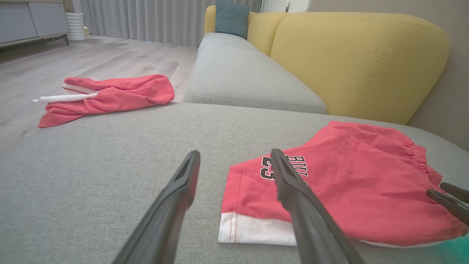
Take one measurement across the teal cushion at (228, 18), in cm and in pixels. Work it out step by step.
Actual size: about 43.4 cm
Edge pixels: (215, 17), (247, 20)
Size in pixels = sqrt((247 - 215)^2 + (20 - 17)^2) = 32 px
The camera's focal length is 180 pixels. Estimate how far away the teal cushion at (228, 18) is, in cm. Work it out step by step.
Depth = focal length * actual size / size in pixels = 180 * 43.4 / 32 = 244.1 cm
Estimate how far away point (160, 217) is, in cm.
6.5
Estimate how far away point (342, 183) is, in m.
0.235
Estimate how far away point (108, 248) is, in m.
0.162
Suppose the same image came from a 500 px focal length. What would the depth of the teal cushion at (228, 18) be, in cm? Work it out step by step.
Depth = focal length * actual size / size in pixels = 500 * 43.4 / 32 = 678.1 cm
